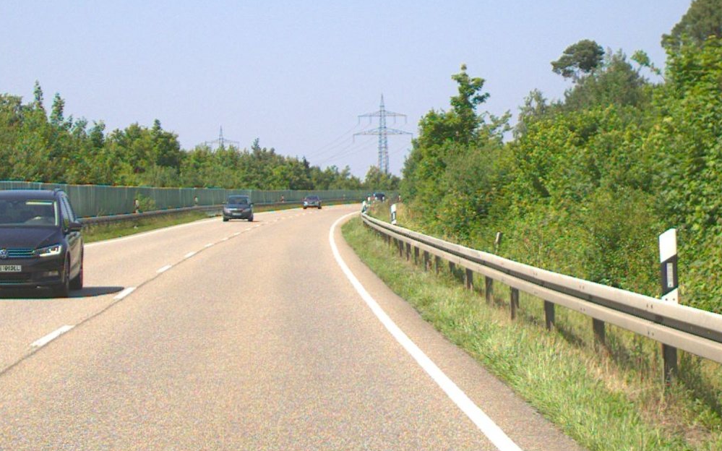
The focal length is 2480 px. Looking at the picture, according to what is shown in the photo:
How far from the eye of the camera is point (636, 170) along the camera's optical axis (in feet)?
160

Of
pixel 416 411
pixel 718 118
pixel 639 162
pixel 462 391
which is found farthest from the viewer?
pixel 639 162

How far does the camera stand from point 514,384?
19779 millimetres

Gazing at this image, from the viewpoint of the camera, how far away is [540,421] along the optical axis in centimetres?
1682

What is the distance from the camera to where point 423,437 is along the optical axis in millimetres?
15608

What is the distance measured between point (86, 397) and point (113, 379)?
1.64 m

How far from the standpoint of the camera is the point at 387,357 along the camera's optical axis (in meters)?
23.3

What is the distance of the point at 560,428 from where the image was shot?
16187mm

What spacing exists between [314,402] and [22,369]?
4.15 meters

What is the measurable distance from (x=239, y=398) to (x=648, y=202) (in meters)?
25.0

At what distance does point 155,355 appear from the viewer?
23.6 m

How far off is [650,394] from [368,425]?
9.70 ft

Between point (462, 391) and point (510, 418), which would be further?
point (462, 391)

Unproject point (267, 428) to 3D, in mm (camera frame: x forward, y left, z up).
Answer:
(16055, 612, -1307)

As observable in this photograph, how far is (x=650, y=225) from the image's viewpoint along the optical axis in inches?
1562

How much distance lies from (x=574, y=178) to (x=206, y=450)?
130ft

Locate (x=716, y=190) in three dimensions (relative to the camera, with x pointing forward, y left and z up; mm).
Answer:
(33281, -4755, 466)

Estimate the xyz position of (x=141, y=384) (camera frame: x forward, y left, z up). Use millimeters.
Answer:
(19658, 1747, -1260)

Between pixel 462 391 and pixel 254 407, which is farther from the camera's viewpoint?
pixel 462 391

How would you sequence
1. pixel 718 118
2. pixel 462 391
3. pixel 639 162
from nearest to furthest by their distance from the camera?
pixel 462 391 < pixel 718 118 < pixel 639 162

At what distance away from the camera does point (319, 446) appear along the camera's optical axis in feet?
49.2

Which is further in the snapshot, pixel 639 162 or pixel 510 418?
pixel 639 162

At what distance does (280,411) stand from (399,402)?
119 cm
